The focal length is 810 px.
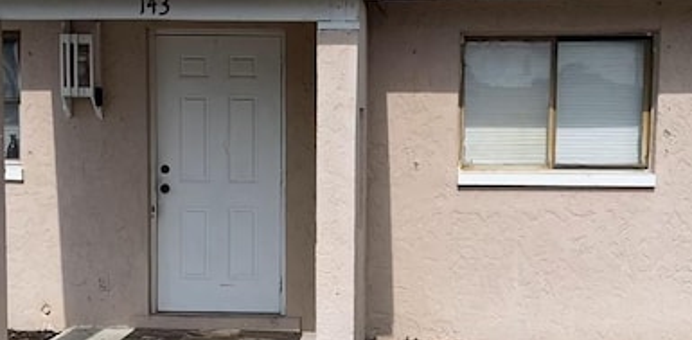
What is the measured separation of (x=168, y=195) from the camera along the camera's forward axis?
6687 millimetres

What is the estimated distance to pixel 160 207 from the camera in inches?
264

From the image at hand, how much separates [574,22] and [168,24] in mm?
3203

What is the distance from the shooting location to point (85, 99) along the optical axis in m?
6.54

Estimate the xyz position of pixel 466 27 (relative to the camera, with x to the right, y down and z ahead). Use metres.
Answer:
(0.93, -1.10, 6.25)

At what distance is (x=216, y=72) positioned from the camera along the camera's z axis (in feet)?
21.7

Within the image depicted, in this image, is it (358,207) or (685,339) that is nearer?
(358,207)

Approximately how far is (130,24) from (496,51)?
9.65 ft

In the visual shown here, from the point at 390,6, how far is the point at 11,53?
123 inches

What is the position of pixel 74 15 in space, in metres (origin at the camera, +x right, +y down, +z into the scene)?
(-1.66, -0.95, 4.96)

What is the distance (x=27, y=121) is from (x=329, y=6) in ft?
10.1

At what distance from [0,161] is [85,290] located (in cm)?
188

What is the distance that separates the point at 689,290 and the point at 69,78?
511cm

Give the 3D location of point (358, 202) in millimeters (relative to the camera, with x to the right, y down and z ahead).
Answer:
(83, 214, 5369)

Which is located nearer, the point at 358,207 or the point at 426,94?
the point at 358,207

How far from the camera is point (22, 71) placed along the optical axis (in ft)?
21.6

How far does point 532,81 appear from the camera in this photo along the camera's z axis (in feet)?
20.9

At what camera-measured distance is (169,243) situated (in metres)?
6.73

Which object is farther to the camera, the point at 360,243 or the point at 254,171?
the point at 254,171

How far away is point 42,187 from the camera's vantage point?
6.61 meters

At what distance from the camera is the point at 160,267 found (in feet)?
22.1
